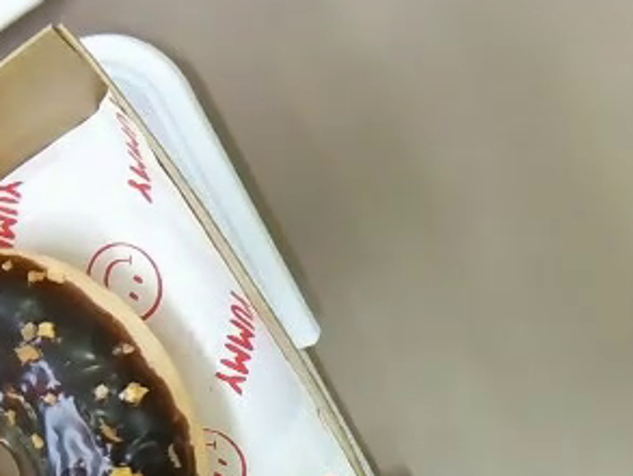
[request] Camera distance of the spot at pixel 467,31?
1: 0.235 m
2: 0.727 m
3: 0.499 m
4: 0.342 m
[reply] 4
[request] Camera distance of the spot at pixel 195,53?
1: 0.516 m
2: 0.254 m
3: 0.362 m
[reply] 3
[request] Camera distance of the spot at pixel 223,464?
1: 0.077 m
2: 0.158 m
[reply] 2
[request] Camera distance of the spot at pixel 584,422?
1: 0.643 m
2: 0.399 m
3: 1.036 m
4: 0.248 m
[reply] 2
[request] Camera distance of the spot at pixel 599,303?
1: 0.376 m
2: 0.636 m
[reply] 1
